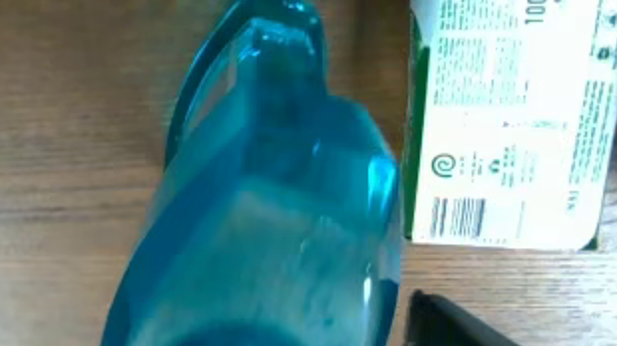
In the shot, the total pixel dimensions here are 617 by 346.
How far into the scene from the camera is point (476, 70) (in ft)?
0.610

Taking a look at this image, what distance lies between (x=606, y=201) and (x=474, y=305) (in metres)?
0.056

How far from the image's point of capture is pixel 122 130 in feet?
0.708

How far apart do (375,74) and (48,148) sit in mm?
114

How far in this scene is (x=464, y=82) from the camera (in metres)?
0.187

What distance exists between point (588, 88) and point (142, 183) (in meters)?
0.140

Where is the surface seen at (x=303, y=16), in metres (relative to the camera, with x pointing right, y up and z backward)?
(-0.002, 0.048, -0.197)

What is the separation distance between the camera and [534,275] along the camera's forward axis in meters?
0.248

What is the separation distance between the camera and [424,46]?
0.600 feet

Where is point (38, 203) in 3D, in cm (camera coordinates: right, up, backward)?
(-9.8, -1.2, -22.5)

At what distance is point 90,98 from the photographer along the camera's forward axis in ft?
0.689

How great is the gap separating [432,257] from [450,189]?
48 mm

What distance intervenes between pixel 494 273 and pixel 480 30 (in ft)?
0.327

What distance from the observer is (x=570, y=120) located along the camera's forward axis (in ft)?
0.633

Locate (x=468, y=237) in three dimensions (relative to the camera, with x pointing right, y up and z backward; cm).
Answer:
(4.6, -1.9, -20.9)

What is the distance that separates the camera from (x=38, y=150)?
0.216 m

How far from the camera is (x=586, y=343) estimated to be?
0.261 metres
